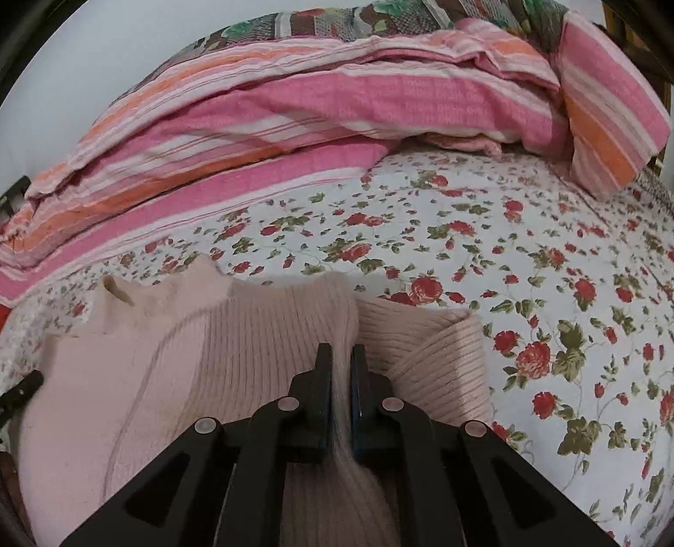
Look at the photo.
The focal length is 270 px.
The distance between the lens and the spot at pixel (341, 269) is 7 in.
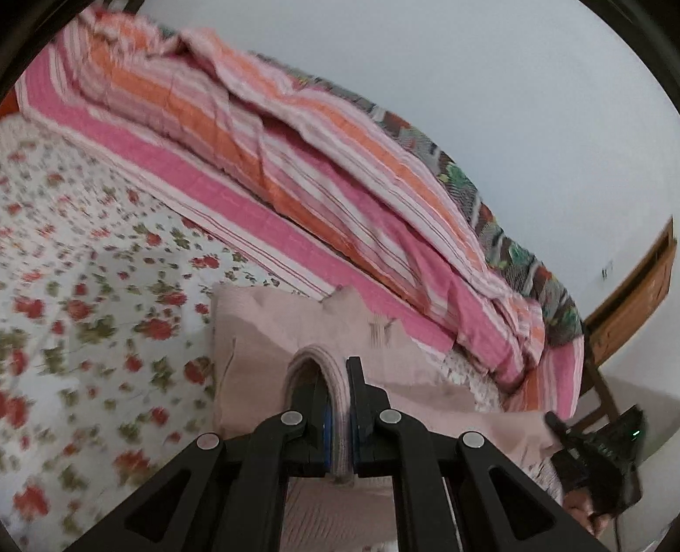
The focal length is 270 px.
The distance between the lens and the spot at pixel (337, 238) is 16 in.
